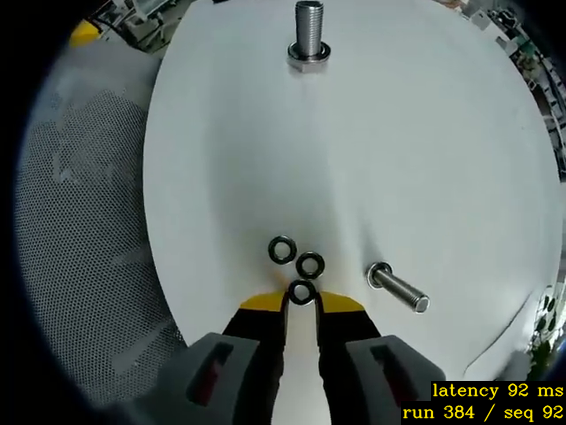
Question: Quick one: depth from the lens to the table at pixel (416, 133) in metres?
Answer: approximately 0.123 metres

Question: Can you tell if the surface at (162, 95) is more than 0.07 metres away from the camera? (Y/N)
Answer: Y

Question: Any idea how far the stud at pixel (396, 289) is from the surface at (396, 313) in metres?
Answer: approximately 0.061 metres

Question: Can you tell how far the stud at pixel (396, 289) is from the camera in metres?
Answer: approximately 0.083 metres

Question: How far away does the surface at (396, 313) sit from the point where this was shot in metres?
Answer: approximately 0.118 metres

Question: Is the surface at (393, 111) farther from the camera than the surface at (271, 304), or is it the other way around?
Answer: the surface at (393, 111)

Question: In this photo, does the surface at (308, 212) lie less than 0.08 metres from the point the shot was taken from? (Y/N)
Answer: N

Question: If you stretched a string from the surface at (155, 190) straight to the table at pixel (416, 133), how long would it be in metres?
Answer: approximately 0.232 metres

